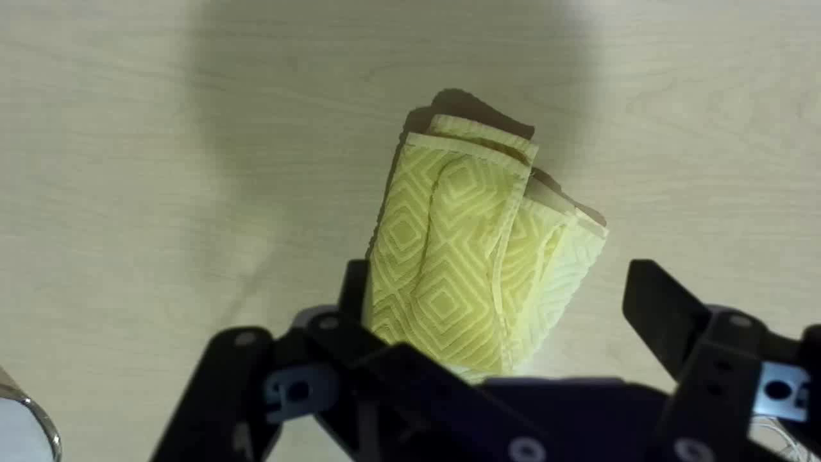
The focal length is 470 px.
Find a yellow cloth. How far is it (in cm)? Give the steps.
Position in the image: (485, 251)
Endpoints: (384, 206), (572, 294)
Apparent size = sqrt((572 - 384)^2 + (294 - 206)^2) = 208 px
Real size ≈ 19.8 cm
Distance from the camera = focal length * real size / apparent size = 470 * 19.8 / 208 = 44.7 cm
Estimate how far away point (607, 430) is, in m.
0.084
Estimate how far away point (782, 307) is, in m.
0.463
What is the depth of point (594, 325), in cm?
47.8
